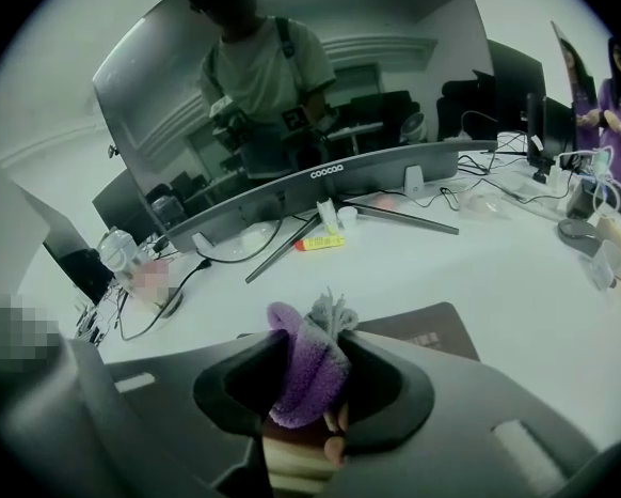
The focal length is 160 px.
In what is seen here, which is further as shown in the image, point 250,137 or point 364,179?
point 364,179

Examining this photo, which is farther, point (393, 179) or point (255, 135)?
point (393, 179)

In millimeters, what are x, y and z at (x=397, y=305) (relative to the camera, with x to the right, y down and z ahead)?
(87, 56, 145)

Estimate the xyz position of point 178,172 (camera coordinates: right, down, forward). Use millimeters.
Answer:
(-196, -113, 188)

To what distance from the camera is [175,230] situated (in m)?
0.252

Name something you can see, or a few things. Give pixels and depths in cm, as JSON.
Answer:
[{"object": "bunched purple cloth", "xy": [299, 362], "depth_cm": 8.6}]

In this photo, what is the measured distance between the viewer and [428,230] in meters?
0.207

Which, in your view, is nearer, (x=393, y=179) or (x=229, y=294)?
(x=229, y=294)

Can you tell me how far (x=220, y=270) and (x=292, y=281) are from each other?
18.3 cm

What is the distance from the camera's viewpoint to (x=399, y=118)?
0.154 m

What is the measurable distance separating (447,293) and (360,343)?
0.403 ft

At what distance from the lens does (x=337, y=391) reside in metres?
0.076

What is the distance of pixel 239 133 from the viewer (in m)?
0.166

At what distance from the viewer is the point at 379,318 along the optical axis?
141 millimetres

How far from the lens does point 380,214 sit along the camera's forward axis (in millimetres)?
249

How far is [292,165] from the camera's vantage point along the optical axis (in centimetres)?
19.6

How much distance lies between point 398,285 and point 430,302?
0.038 meters

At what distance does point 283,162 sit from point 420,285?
8.68 inches
